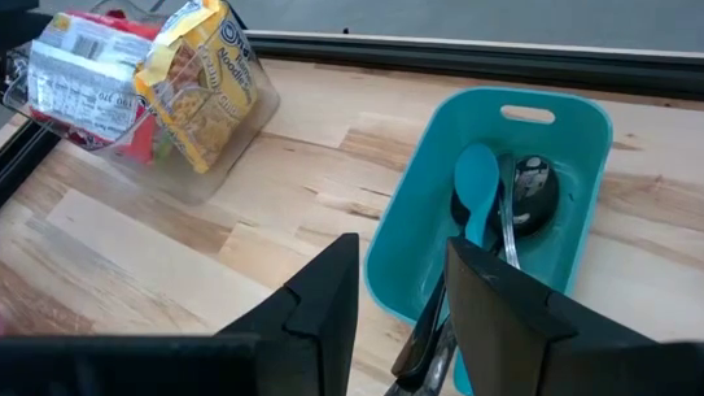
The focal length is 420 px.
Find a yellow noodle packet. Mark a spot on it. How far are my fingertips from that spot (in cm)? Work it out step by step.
Where the fingertips would meet: pixel (405, 253), depth ≈ 10.9 cm
Yellow noodle packet: pixel (196, 87), depth ≈ 34.8 cm
Ahead = object depth - fingertip depth = 34.8 - 10.9 = 23.9 cm
Right of the fingertips ≈ -15.0 cm
Down from the fingertips ≈ -9.7 cm
Straight-line distance = √(ahead² + right² + down²) = √(23.9² + (-15.0)² + (-9.7)²) = 29.8 cm
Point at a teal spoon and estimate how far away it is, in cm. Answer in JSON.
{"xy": [477, 168], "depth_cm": 28.7}
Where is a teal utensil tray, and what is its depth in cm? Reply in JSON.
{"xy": [569, 139], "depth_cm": 26.6}
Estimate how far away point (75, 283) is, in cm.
40.4
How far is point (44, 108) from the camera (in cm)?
37.2
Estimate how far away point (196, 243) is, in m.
0.375
